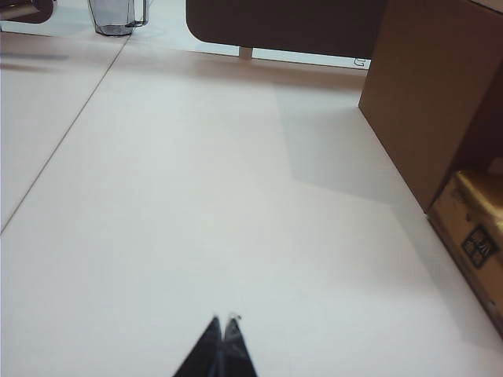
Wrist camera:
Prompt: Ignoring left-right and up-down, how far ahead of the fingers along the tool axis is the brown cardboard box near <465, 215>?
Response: 17.6 cm

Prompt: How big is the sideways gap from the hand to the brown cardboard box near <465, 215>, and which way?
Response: right: 17.2 cm

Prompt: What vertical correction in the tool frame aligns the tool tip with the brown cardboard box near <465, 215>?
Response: down: 7.7 cm

